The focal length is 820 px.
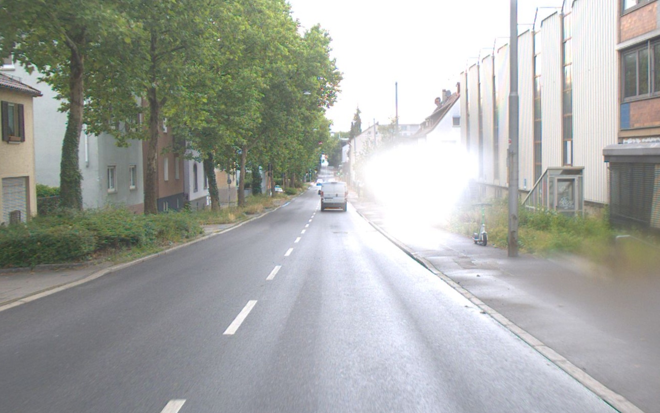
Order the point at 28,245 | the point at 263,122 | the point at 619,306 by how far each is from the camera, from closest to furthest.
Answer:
the point at 619,306 → the point at 28,245 → the point at 263,122

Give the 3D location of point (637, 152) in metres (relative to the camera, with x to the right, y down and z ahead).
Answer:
(11.14, -1.87, 29.24)

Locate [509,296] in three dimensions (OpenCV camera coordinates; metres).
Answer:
(2.72, 1.30, 12.36)

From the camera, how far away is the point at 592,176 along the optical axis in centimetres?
3660

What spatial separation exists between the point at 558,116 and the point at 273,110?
1020 inches

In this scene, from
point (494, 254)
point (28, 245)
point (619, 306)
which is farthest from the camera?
point (494, 254)

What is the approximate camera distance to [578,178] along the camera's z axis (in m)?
33.1

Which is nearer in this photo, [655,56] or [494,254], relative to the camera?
[494,254]

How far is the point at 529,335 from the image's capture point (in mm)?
9010

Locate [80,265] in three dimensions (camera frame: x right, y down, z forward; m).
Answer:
(-5.04, 1.14, 16.78)

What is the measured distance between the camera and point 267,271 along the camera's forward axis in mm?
16971

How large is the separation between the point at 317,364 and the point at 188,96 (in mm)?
20814

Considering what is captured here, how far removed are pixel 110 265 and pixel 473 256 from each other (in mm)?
8141

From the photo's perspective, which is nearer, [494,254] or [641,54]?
[494,254]

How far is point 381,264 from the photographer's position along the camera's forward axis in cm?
1852

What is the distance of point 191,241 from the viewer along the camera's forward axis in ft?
87.2

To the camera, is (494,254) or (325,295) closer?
(325,295)

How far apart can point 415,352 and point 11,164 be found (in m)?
25.9

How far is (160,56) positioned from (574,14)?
21.0m

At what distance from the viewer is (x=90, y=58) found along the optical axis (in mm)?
22880

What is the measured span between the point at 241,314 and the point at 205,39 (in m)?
19.1

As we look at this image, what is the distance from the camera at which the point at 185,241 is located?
26074mm

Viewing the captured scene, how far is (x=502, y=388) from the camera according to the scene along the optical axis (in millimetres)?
6683
